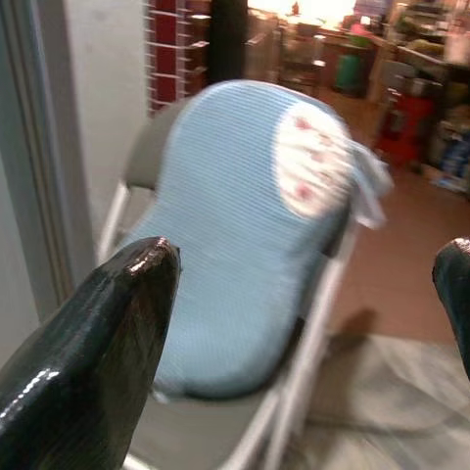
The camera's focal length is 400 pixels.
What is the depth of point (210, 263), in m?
0.575
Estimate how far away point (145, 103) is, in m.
0.825
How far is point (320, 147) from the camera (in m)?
0.555
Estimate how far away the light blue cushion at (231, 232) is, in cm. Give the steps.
Real span ≈ 47.1 cm
Endpoints: (164, 395), (290, 92)
Span in the image = √((290 - 164)² + (395 - 92)²) = 328 px
Distance = focal length · real span / span in the image = 400 · 47.1 / 328 = 57.4 cm
